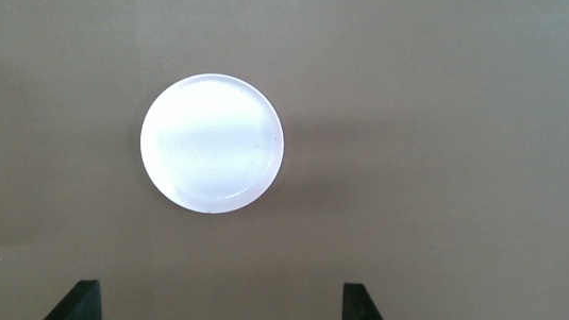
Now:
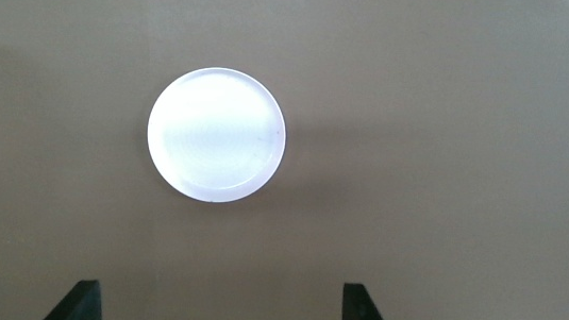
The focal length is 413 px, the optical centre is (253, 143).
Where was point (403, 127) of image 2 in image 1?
[405, 129]
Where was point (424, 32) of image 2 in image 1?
[424, 31]
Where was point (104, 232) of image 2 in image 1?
[99, 247]
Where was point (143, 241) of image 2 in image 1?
[139, 255]
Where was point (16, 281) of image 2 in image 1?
[10, 300]
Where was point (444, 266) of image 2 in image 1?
[451, 271]
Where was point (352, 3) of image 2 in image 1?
[349, 3]
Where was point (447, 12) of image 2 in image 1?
[447, 9]
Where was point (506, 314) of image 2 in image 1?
[517, 319]
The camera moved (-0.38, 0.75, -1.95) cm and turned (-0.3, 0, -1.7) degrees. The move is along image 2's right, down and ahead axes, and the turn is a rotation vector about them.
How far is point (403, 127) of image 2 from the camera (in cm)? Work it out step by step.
Same point in image 1: (405, 129)
Lens distortion: small
Without the rotation = (405, 129) rotated by (0.3, 0, 1.7) degrees = (405, 131)
Shift in y = 131 - 127 = 4 px, too small to triangulate
Depth by eye: about 57.9 cm
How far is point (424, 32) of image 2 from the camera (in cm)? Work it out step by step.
Same point in image 1: (424, 31)
Lens distortion: small
Without the rotation = (424, 31) rotated by (0.3, 0, 1.7) degrees = (428, 34)
Shift in x = 428 - 424 = 4 px, too small to triangulate
Depth by eye: about 55.3 cm
